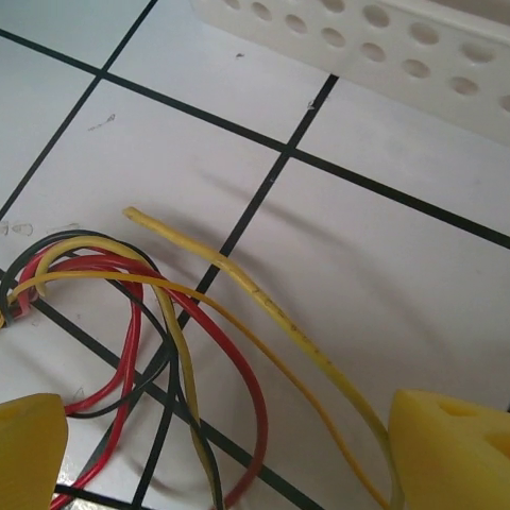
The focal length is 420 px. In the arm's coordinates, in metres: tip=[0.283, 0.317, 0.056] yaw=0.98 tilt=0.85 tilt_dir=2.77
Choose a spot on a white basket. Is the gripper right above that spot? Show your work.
White basket: pixel (478, 68)
Going straight down, the gripper lands at: (260, 414)
Offset right in the image ≈ 0.071 m
Offset up in the image ≈ 0.088 m
Image right, in the arm's axes = (cos(yaw), sin(yaw)) = (cos(0.98), sin(0.98)) = (0.557, 0.830)
Image up, in the arm's axes = (-sin(yaw), cos(yaw)) = (-0.830, 0.557)
Move = offset right × image right + offset up × image up = 0.071 × (0.557, 0.830) + 0.088 × (-0.830, 0.557) = (-0.033, 0.108) m
Target = tip + move = (0.283, 0.317) + (-0.033, 0.108) = (0.250, 0.425) m
Length of the move = √((-0.033)² + 0.108²) = 0.113 m
Lined up (within 0.02 m)? 0.113 ≥ 0.02, so no
